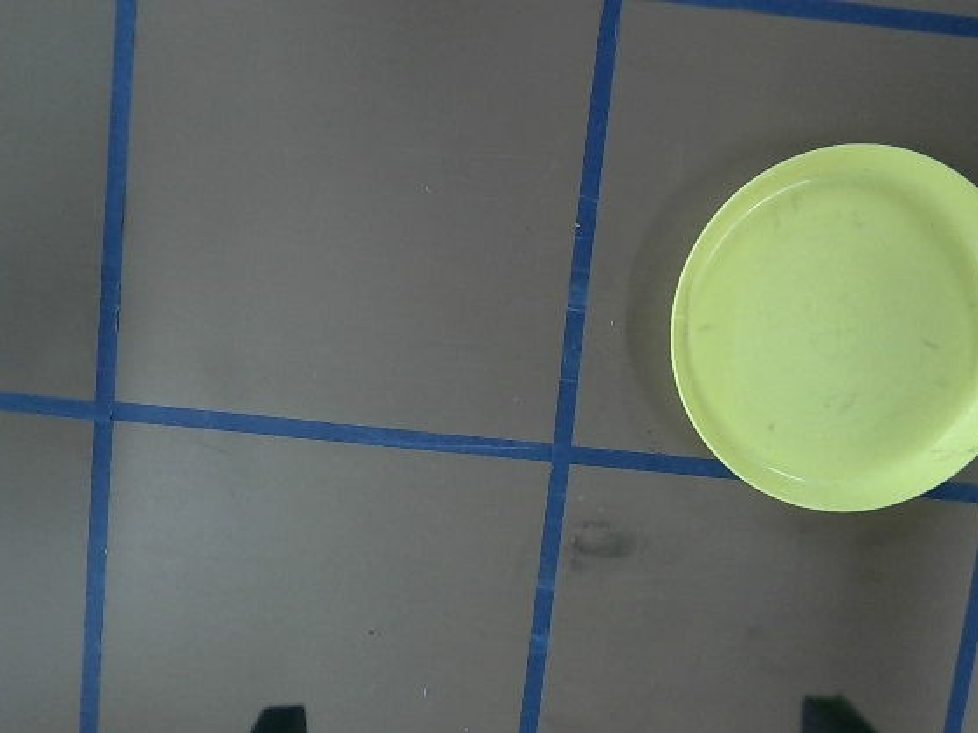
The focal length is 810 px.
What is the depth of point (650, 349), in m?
0.425
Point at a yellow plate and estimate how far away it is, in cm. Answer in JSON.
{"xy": [849, 325], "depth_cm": 42.2}
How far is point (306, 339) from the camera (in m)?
0.424
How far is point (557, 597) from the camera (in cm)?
44.2
